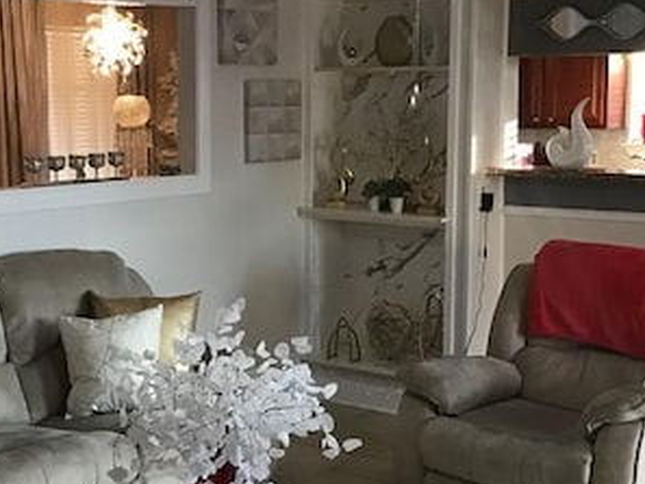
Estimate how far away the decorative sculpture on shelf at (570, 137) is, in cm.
575.4
